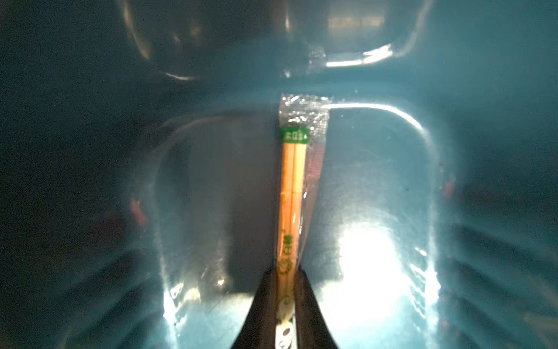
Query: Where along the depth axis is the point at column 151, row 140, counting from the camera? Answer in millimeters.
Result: 80
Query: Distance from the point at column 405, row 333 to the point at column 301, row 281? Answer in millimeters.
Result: 62
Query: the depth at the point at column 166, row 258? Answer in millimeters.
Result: 89
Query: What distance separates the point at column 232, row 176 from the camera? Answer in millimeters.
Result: 83
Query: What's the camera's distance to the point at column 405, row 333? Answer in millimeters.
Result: 95
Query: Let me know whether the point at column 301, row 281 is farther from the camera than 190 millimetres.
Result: No.
